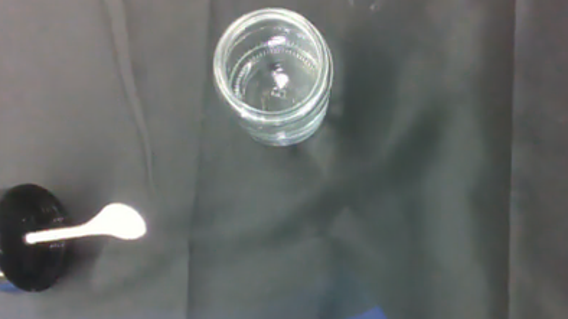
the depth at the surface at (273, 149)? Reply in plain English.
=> Close to 43.2 centimetres.
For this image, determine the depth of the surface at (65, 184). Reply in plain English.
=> The surface at (65, 184) sits about 43.5 centimetres away.
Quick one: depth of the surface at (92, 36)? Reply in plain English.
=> Around 44.2 centimetres.
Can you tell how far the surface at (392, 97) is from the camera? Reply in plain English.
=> Maybe 43.3 centimetres.
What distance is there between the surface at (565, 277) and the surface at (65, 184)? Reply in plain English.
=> roughly 33.4 centimetres
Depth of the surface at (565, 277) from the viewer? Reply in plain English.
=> Maybe 42.0 centimetres.
